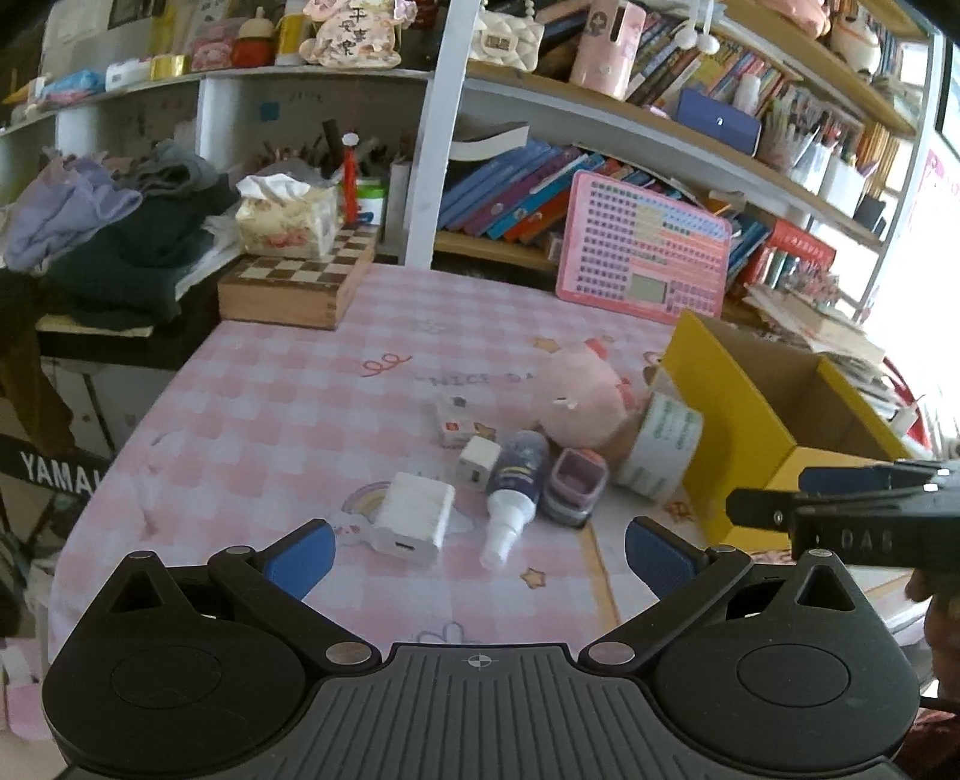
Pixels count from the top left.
Viewed from the camera, which direction does the white charger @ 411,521 move if it trades places with the pink plush toy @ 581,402: right or left? right
If the white charger rolls and bumps the pink plush toy, does the pink plush toy get pushed right or left as the camera sees it? right
Scanning the photo from top to bottom, do you reach the pink plush toy after the white charger? no
Sliding the yellow box @ 751,429 straight sideways out of the frame, which way is the shorter trip, left or right? right
Would taping a card over the right half of the image leave the yellow box @ 751,429 mostly uncovered? no
